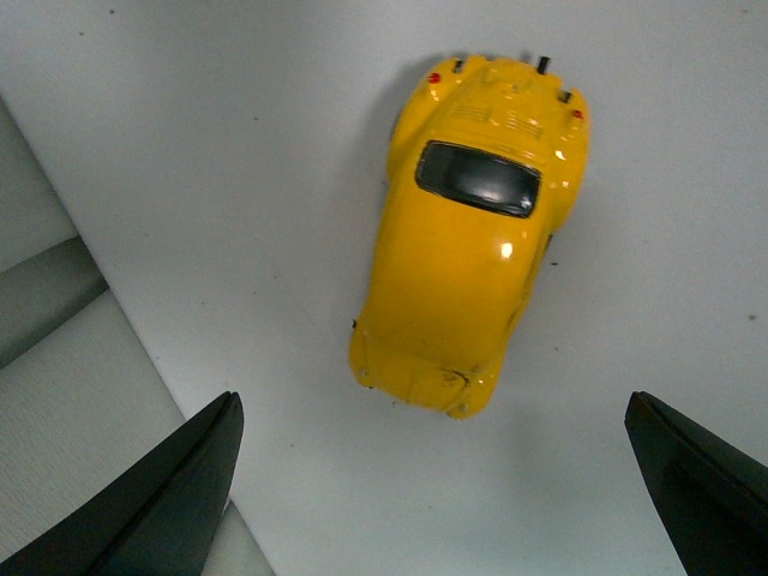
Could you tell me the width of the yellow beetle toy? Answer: 4 centimeters
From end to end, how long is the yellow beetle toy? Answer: 9 centimeters
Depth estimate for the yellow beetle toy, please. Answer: 10 centimeters
